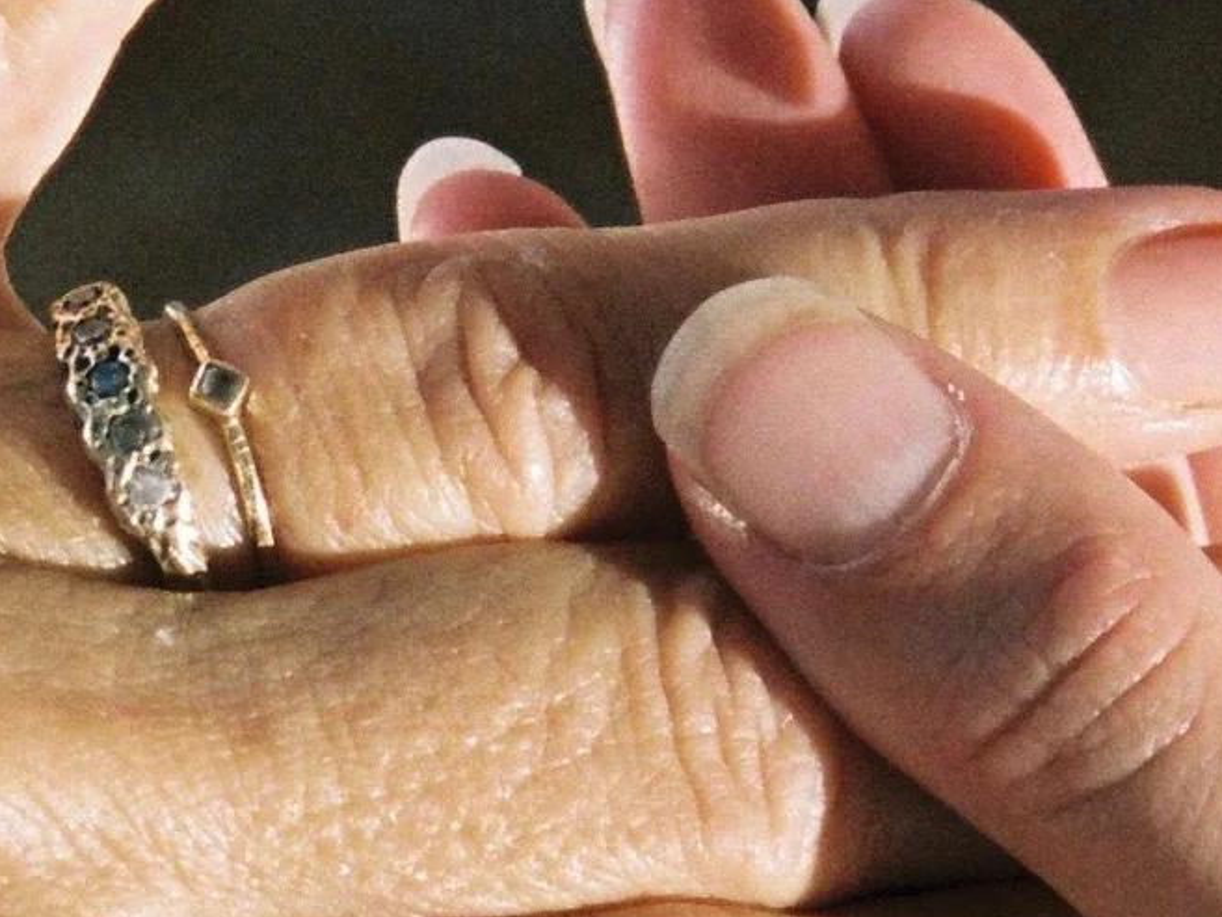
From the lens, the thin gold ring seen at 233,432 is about 35.3 centimeters away.
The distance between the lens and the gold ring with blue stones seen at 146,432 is 35.1 centimeters.
